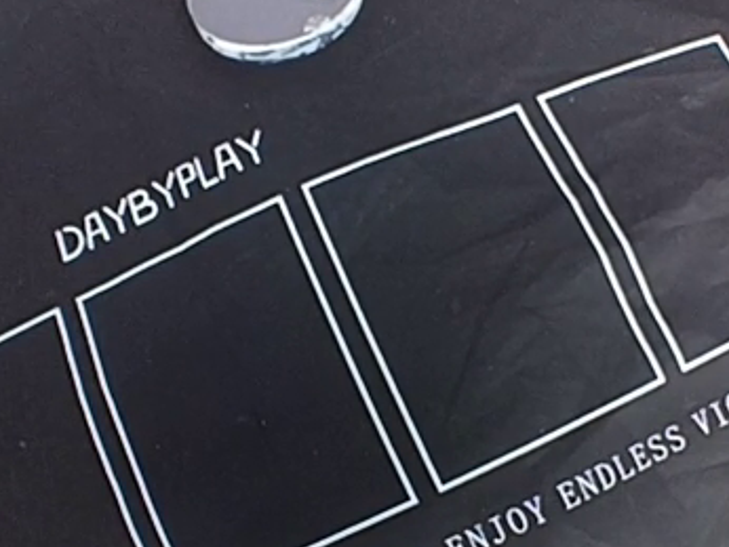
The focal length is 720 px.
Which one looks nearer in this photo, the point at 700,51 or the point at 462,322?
the point at 462,322

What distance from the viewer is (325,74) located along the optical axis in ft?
0.73

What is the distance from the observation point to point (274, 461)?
189 millimetres

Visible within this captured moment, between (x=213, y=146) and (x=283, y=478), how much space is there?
0.10 metres

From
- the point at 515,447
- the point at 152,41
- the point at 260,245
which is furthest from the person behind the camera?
the point at 152,41

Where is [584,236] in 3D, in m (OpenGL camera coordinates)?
(0.063, 0.011, -0.201)

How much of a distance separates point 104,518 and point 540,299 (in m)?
0.14

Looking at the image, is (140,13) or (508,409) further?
(140,13)

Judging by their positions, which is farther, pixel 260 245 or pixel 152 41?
pixel 152 41

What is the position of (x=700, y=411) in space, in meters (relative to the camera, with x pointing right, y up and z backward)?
(0.094, -0.038, -0.184)

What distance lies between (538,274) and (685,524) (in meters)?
0.08

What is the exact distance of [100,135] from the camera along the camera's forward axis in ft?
0.73

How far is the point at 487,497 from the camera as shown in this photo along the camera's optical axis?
18.2cm

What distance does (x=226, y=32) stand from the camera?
224mm

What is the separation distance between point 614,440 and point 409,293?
0.229ft

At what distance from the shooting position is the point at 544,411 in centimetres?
18.7

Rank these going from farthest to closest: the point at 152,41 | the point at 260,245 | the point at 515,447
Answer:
the point at 152,41
the point at 260,245
the point at 515,447

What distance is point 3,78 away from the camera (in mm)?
233

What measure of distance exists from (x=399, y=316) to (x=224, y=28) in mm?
111

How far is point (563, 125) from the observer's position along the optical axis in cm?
21.1

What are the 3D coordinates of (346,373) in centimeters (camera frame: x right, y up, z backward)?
(-0.5, -2.7, -19.5)

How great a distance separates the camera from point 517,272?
0.20 m

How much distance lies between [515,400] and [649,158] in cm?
8.6
